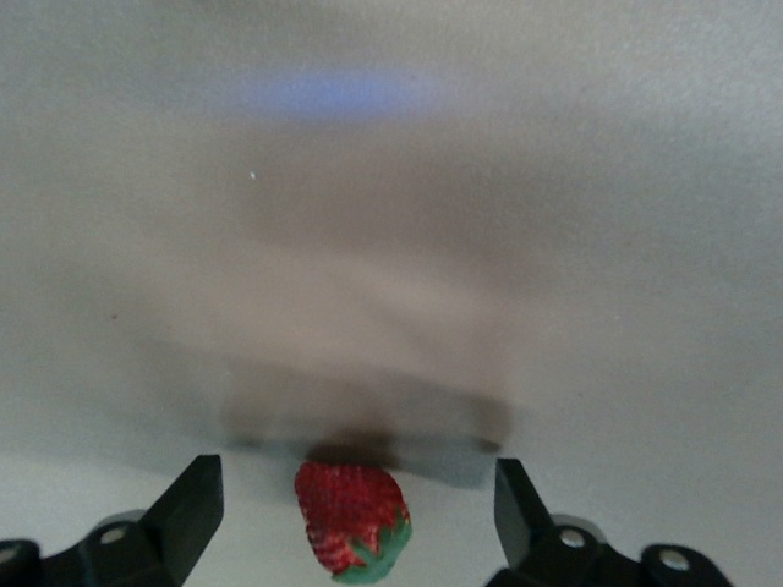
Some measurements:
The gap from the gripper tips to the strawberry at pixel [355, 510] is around 33 millimeters.
